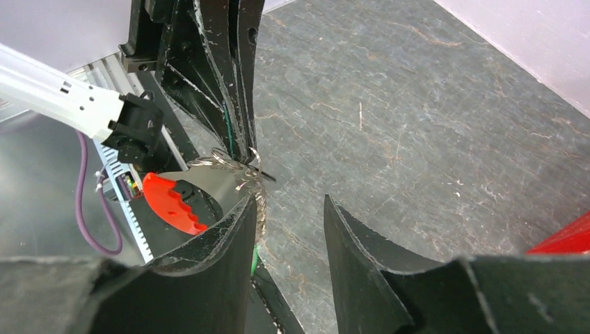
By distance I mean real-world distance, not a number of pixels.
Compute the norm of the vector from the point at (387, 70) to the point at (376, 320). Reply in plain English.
Straight-line distance, the point at (387, 70) to the point at (376, 320): 0.674 metres.
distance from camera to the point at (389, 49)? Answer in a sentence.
The picture puts the point at (389, 49) at a depth of 0.690 metres.
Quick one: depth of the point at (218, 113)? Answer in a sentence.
Looking through the camera, the point at (218, 113) is about 0.198 metres away.
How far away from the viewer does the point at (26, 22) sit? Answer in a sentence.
Measured from the camera, the point at (26, 22) is 0.551 metres away.
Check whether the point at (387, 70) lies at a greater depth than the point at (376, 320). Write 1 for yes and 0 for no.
1
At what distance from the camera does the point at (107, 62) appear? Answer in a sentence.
The point at (107, 62) lies at roughly 0.668 metres from the camera.
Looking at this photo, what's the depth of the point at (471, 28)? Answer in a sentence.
Looking through the camera, the point at (471, 28) is about 0.724 metres away.
